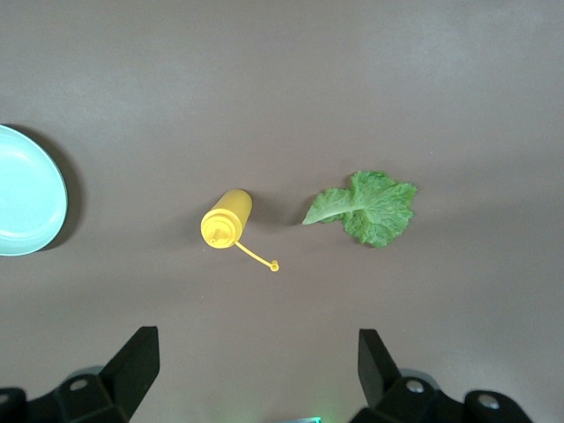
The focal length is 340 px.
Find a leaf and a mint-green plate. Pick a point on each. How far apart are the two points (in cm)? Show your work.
Leaf: at (373, 209), depth ~ 50.7 cm
Mint-green plate: at (32, 184), depth ~ 50.8 cm
Offset across the image ~ 51.2 cm
Depth offset = 50.8 - 50.7 = 0.1 cm
Distance = sqrt(offset across the image**2 + depth offset**2) = sqrt(51.2**2 + 0.1**2) = 51.2 cm
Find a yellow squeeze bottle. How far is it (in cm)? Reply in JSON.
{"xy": [222, 226], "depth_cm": 37.7}
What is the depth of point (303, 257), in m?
0.550
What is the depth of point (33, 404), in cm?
10.5
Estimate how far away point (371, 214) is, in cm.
50.8
